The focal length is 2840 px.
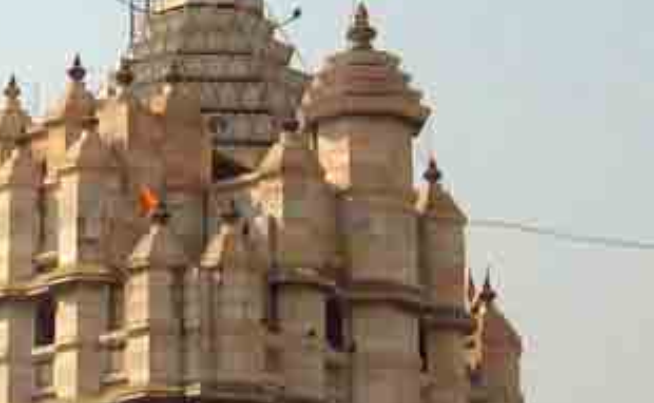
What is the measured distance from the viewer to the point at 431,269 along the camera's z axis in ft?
243

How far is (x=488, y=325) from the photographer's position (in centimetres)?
7740

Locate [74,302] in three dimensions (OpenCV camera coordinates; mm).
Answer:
(-6248, 2510, 70279)

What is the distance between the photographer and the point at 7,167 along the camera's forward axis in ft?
240

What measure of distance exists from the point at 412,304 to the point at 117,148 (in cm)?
852

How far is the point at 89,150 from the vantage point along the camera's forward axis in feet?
234

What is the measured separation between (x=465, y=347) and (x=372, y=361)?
5.27 m

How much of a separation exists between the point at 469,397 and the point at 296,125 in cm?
880

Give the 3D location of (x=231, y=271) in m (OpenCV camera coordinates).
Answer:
(-2.33, 1.69, 69.13)

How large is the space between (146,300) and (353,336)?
5.87 m

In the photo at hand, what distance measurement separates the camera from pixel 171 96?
245 ft

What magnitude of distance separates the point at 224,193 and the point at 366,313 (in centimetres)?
492

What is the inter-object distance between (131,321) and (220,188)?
550 centimetres

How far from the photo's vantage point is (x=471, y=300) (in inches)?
3153

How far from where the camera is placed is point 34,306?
71794mm

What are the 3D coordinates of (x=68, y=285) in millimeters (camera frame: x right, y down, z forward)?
(-6422, 2097, 70465)

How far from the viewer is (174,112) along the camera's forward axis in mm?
74243

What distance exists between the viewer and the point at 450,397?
7389 centimetres
